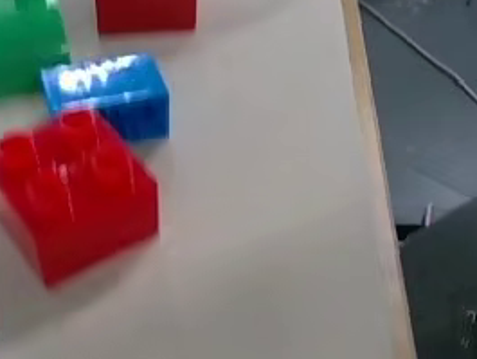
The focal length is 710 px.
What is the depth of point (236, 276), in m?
0.176
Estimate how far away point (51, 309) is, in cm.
17.1
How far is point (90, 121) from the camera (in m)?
0.177
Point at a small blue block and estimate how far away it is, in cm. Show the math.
Pixel: (123, 85)
Edge pixels: (49, 109), (169, 93)
Span in pixels = √((169 − 49)² + (109 − 93)²) = 121 px
Actual span ≈ 3.3 cm
Distance = focal length × actual span / span in pixels = 710 × 3.3 / 121 = 19.4 cm
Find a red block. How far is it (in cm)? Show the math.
Pixel: (71, 192)
Edge pixels: (1, 224), (133, 158)
Span in pixels = √((133 − 1)² + (224 − 158)²) = 148 px
Actual span ≈ 3.7 cm
Distance = focal length × actual span / span in pixels = 710 × 3.7 / 148 = 17.8 cm
